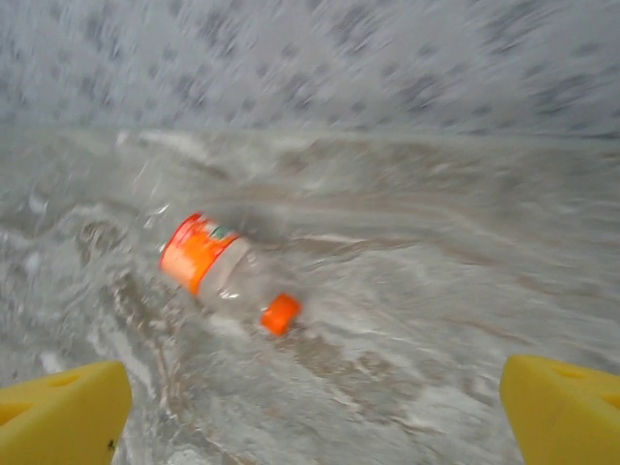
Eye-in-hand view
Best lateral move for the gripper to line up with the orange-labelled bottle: left.
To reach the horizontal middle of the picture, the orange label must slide right.
